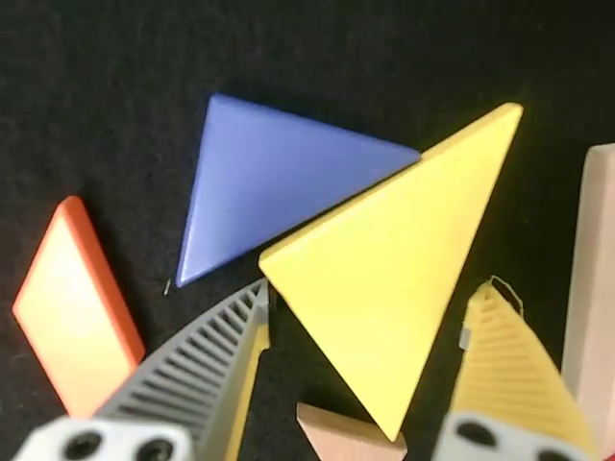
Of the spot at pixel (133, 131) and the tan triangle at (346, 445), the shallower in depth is the spot at pixel (133, 131).
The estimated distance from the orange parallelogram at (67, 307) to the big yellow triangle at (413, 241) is 9.2 centimeters.
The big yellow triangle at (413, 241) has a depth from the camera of 11.0 centimeters.
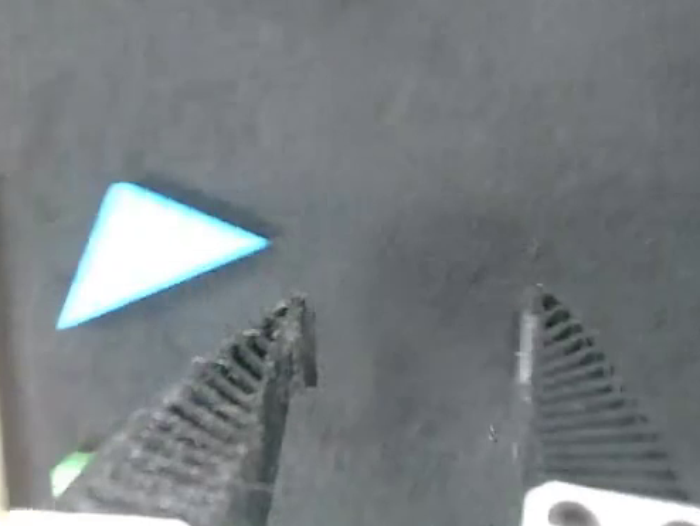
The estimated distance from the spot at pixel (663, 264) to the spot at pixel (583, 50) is 5.2 centimeters.
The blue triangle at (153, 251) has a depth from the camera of 13.9 centimeters.
